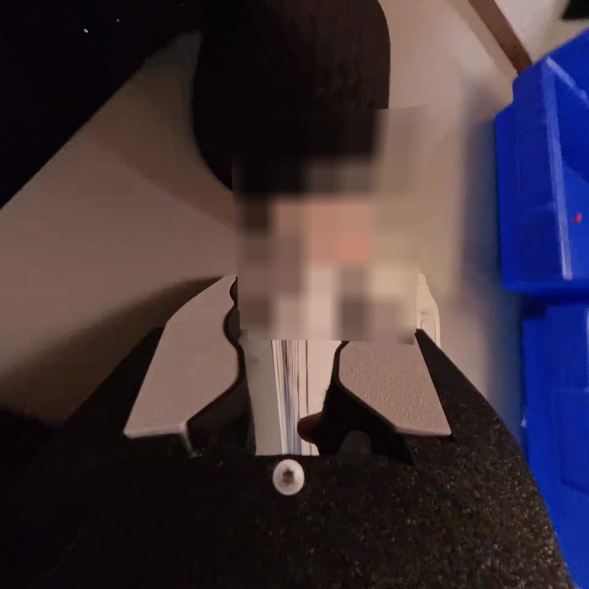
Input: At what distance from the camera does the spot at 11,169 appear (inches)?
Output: Somewhere near 4.4 inches.
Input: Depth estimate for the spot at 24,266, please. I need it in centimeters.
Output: Close to 11.2 centimeters.
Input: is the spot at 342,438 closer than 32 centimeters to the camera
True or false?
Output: true
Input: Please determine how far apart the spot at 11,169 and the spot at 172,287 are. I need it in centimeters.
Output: 7.9 centimeters or so.
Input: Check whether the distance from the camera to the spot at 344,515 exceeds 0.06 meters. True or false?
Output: false
